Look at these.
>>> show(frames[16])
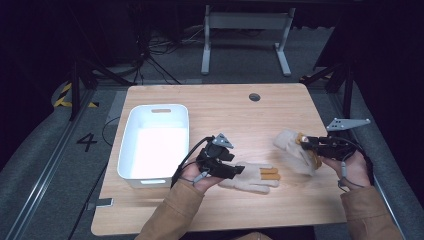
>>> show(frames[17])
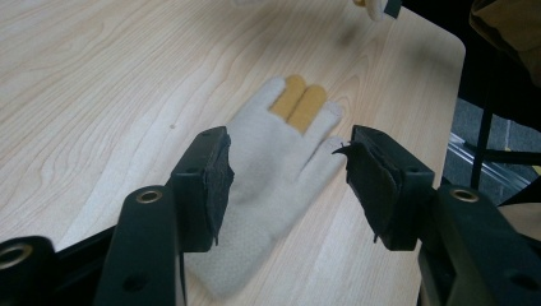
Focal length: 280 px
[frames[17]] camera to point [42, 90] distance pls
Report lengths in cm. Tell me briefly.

Its depth is about 21.4 centimetres.

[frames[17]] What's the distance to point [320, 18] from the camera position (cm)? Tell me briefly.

Roughly 34.0 centimetres from the viewpoint.

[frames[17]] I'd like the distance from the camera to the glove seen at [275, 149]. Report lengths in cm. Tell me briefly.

22.6 centimetres.

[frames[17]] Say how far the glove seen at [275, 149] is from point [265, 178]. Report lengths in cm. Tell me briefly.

Looks like 2.6 centimetres.

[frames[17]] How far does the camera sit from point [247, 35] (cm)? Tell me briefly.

Depth: 29.6 centimetres.

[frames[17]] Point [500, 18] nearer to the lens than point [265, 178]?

No.

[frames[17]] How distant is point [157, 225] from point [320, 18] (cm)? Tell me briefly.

About 34.3 centimetres.

